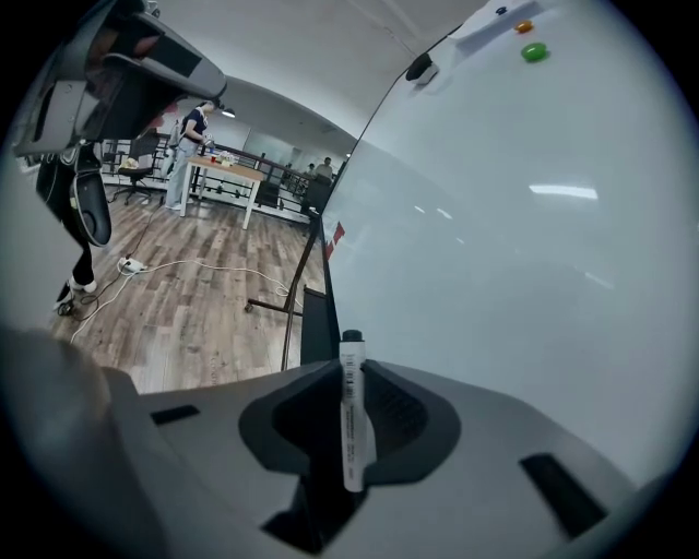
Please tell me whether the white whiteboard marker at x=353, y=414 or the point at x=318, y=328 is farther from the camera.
That would be the point at x=318, y=328.
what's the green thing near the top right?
Probably a round whiteboard magnet
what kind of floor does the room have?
Wood-look planks
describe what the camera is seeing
A gripper holds a white marker with a black cap next to a large whiteboard, with a wood-look floor, a table and a few people in the background.
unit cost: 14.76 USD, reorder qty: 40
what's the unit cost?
14.76 USD
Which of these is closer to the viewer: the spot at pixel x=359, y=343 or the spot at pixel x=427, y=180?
That's the spot at pixel x=359, y=343.
